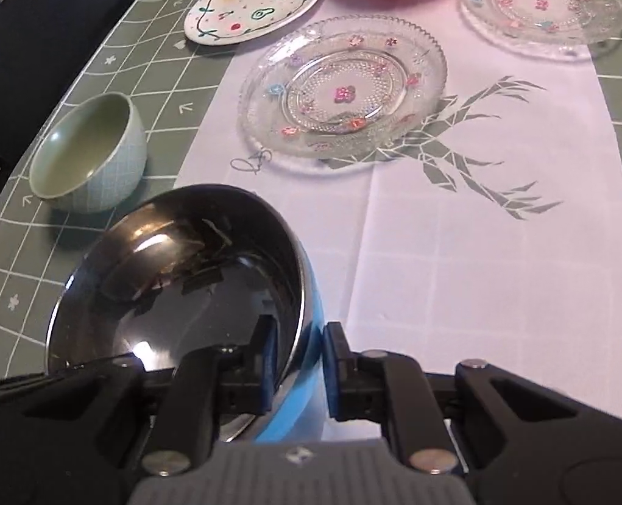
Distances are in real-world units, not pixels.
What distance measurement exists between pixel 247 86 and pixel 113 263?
8.06 inches

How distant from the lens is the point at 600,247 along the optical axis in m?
0.20

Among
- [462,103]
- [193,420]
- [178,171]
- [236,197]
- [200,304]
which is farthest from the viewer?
[178,171]

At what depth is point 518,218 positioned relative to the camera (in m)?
0.23

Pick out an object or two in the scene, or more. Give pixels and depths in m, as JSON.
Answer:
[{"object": "green bowl", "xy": [89, 154], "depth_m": 0.331}]

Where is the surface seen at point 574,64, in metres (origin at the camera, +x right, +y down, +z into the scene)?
(0.187, -0.129, 0.263)

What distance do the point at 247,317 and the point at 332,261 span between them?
82mm

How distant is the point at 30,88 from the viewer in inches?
16.61

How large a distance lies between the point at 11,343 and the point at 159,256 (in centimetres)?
19.7

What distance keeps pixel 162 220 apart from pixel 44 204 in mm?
236

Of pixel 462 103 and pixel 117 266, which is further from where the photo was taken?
pixel 462 103

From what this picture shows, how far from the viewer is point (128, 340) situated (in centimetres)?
18.8

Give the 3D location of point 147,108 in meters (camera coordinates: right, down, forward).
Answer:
(-0.143, -0.124, 0.368)

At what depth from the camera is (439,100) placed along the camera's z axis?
27.9cm

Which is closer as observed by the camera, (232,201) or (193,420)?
(193,420)

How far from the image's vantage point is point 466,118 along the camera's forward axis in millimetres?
267

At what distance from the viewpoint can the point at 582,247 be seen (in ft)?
0.68

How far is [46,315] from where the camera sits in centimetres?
29.0
